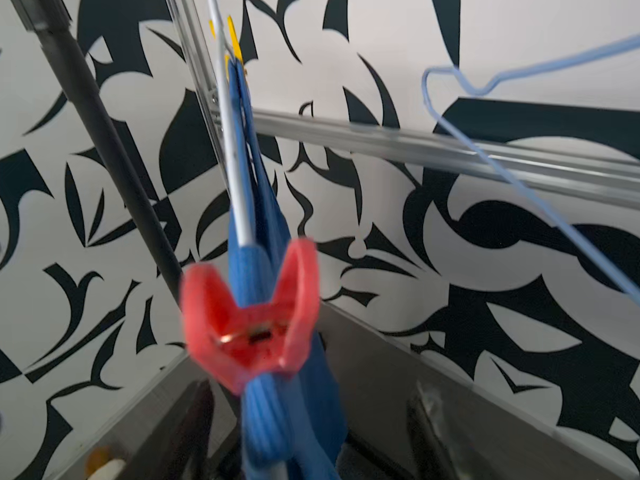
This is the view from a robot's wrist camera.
Give the up/down error between the gripper's forward axis and the red clothespin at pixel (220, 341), measured in the wrist camera view.
a) down 1.1 inches b) up 1.1 inches
b
Do I correct left or right to get aligned with the red clothespin?
a) left b) right
a
